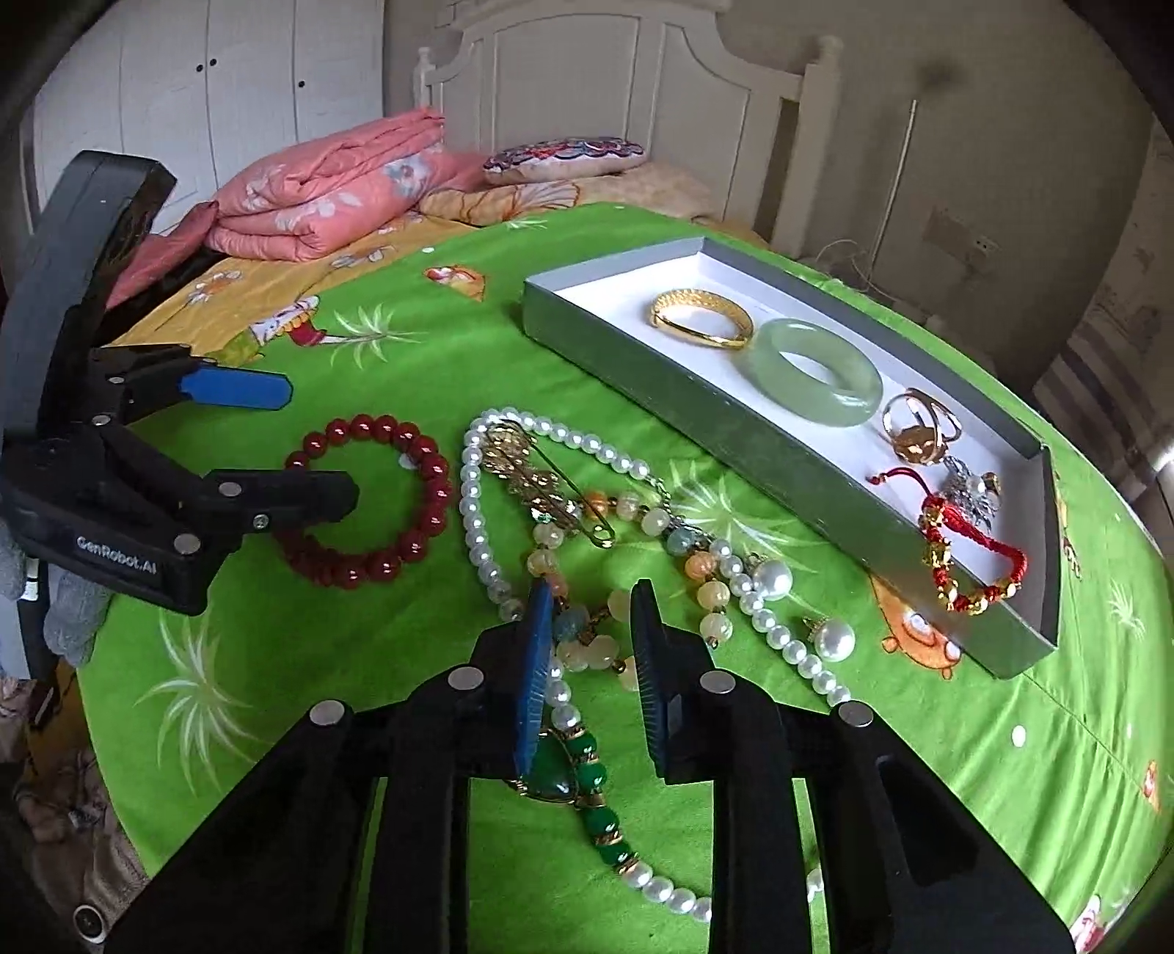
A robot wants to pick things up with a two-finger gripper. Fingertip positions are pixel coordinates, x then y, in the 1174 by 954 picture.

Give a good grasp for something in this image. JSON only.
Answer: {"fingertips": [[740, 345], [883, 419]]}

